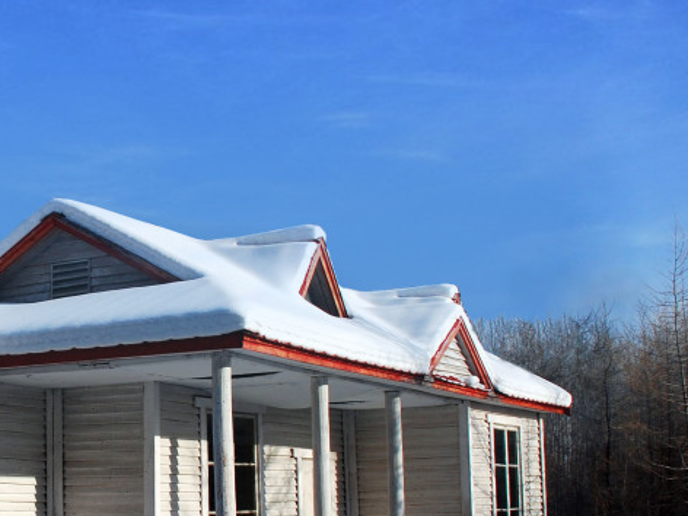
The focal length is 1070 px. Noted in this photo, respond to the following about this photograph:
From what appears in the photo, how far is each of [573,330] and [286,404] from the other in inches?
1427

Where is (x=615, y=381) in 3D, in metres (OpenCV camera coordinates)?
(10.43, 4.86, 43.18)

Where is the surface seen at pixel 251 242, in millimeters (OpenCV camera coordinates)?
(-1177, -193, 13655)

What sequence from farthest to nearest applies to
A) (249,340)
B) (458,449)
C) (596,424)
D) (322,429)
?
(596,424) > (458,449) > (322,429) > (249,340)

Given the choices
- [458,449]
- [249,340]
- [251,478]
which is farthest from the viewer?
[458,449]

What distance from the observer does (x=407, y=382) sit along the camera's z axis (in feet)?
39.7

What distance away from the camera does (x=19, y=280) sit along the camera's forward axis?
38.9ft

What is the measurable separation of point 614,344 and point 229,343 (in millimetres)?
37720

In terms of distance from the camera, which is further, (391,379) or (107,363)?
(391,379)

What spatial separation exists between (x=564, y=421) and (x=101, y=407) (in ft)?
107

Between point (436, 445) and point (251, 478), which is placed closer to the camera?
point (251, 478)

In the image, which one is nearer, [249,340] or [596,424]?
[249,340]

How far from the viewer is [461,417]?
14.5 m

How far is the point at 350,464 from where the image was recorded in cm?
1505

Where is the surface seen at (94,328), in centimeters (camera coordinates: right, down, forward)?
(-218, 61, 921)

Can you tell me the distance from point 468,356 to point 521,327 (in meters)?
34.7

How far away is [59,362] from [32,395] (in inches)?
65.6

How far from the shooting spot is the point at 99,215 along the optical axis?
11.5 m

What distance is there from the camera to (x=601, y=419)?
41.8 m

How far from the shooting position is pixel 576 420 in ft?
136

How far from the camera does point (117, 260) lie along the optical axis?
11.4m

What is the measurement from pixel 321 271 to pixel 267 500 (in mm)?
2859

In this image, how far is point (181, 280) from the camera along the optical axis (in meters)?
10.7
